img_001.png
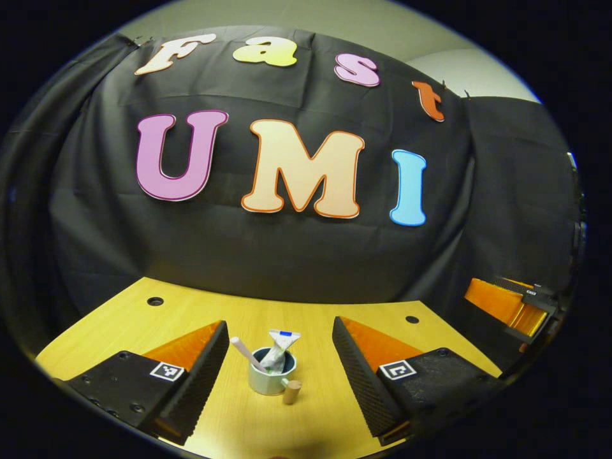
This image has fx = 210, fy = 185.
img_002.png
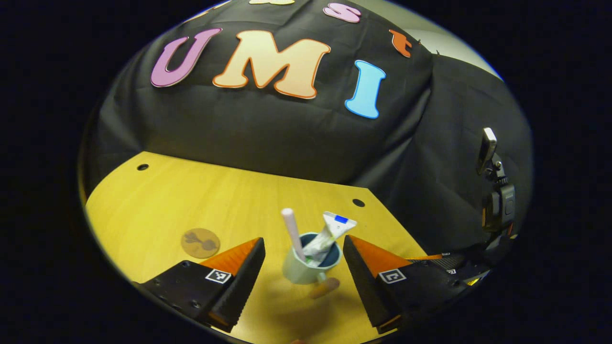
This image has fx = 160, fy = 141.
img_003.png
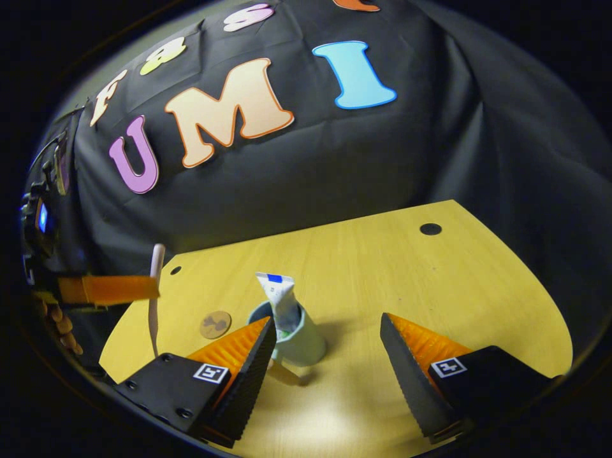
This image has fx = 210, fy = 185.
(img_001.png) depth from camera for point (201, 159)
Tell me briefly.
The depth is 0.467 meters.
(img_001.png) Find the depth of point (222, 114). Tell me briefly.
It's about 0.451 meters away.
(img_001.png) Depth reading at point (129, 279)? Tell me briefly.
Roughly 0.490 meters.
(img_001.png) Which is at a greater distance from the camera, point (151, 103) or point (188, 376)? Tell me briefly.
The farther one is point (151, 103).
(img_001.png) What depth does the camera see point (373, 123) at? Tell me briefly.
It's 0.580 meters away.
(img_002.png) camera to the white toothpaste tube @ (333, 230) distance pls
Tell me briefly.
I'd estimate 0.192 meters.
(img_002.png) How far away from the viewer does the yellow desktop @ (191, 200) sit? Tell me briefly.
It's about 0.321 meters away.
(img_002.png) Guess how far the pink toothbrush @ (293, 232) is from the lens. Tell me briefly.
I'd estimate 0.175 meters.
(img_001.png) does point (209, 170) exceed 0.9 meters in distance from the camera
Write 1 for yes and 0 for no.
0
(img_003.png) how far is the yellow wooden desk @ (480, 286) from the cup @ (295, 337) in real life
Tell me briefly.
Estimated: 0.303 meters.
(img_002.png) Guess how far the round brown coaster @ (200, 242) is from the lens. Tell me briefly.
It's roughly 0.226 meters from the lens.
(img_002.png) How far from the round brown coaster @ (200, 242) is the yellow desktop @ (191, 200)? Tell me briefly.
Just about 0.155 meters.
